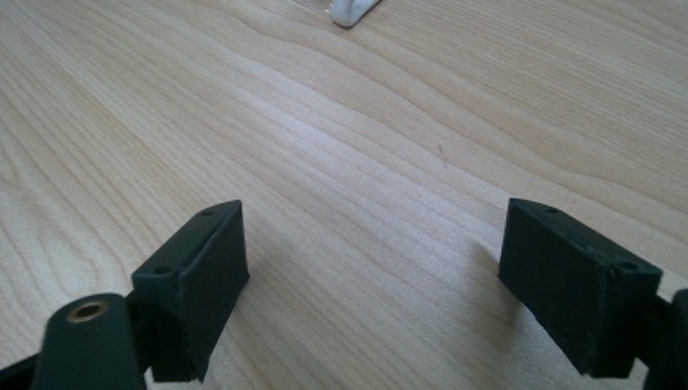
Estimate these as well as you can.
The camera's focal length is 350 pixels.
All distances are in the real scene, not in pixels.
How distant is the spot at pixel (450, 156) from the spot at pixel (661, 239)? 7.1 centimeters
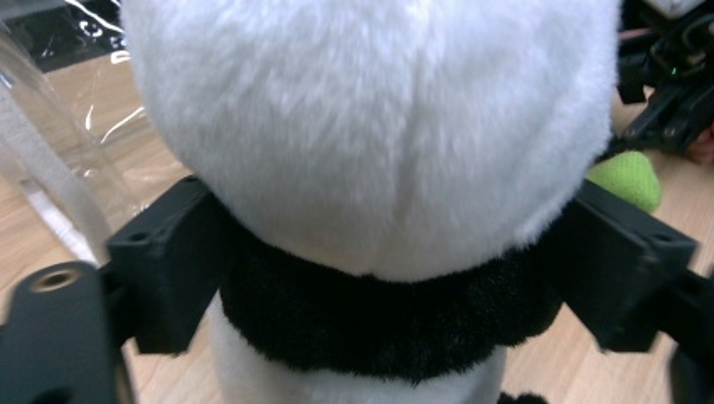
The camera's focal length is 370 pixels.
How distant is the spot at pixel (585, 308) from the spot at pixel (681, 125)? 24.9 centimeters
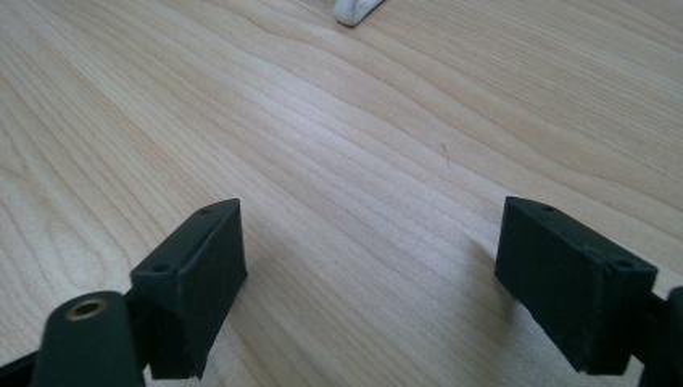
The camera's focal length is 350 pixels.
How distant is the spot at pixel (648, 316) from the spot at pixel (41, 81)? 20.4 centimeters
